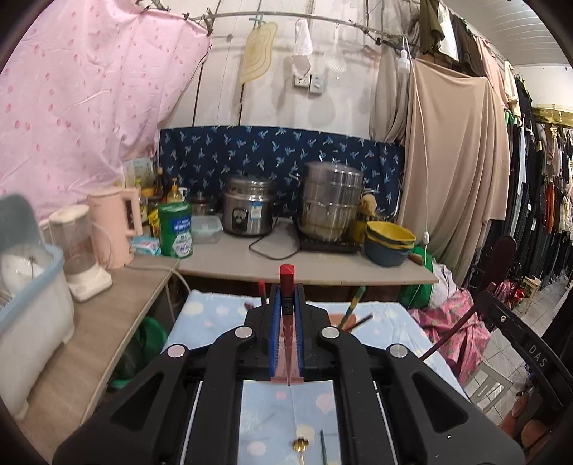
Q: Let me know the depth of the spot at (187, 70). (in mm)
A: 916 mm.
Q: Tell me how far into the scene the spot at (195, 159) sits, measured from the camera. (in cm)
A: 112.5 cm.
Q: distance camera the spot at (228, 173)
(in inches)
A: 46.1 in.
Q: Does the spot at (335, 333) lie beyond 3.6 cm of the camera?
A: Yes.
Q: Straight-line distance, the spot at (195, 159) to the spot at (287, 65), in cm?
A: 79.6 cm.
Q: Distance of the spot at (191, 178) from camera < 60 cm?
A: No.
